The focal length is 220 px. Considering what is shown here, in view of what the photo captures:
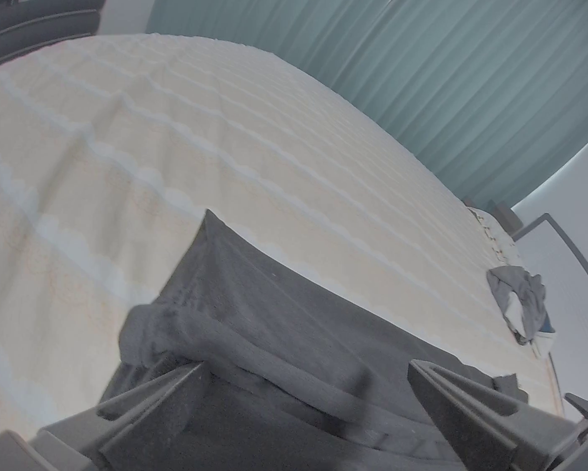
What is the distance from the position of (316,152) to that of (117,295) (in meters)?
0.315

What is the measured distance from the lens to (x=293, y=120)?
0.381m

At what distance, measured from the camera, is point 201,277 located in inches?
4.85

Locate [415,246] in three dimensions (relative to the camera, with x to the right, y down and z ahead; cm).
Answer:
(19.5, 1.4, 31.6)

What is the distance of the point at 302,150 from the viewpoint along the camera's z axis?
312 millimetres

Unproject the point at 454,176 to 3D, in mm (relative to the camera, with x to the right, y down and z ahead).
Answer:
(1176, -466, 1356)

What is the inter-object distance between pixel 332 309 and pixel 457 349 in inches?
8.44

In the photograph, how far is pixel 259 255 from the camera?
0.151 meters

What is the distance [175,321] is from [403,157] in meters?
0.944

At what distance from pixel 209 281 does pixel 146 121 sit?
18.9cm

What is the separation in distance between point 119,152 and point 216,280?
142mm

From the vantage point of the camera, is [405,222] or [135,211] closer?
[135,211]

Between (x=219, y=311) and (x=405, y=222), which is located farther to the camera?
(x=405, y=222)

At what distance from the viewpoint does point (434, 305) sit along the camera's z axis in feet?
0.792

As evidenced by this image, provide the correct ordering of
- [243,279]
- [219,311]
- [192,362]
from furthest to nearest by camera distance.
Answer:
1. [243,279]
2. [219,311]
3. [192,362]

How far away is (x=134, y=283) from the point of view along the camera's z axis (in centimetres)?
10.4

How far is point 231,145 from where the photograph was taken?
0.230 m

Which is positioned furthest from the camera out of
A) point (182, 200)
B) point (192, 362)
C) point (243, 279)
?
point (182, 200)

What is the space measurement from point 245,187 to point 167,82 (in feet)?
0.786

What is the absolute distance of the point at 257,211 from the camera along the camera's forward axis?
18.8 centimetres

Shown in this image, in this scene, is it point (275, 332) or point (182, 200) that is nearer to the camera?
point (275, 332)

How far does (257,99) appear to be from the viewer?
0.369m

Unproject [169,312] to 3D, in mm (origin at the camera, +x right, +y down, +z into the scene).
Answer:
(-66, 39, 100)
